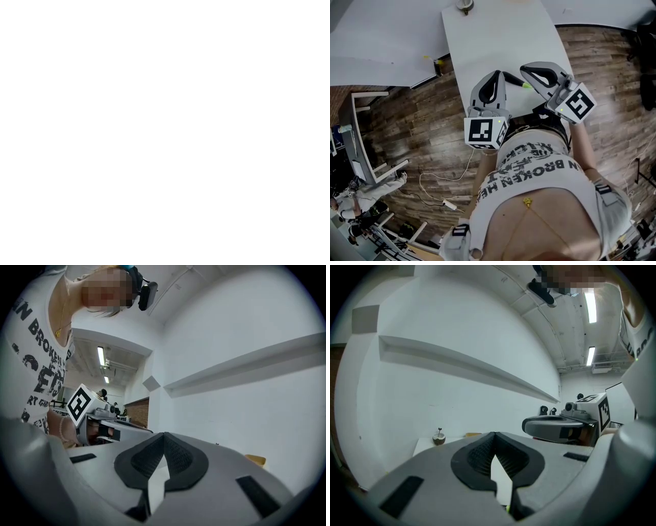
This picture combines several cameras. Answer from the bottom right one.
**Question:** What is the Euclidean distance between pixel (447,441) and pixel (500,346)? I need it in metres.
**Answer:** Pixel (447,441) and pixel (500,346) are 1.135 metres apart.

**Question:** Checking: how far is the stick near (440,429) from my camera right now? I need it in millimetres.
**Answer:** The distance between the lens and the stick near (440,429) is 542 millimetres.

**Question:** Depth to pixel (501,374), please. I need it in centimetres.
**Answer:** Pixel (501,374) is at a depth of 98.9 centimetres.

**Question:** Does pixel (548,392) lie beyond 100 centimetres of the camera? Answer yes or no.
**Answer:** yes

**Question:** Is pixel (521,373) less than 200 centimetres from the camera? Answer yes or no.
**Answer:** yes

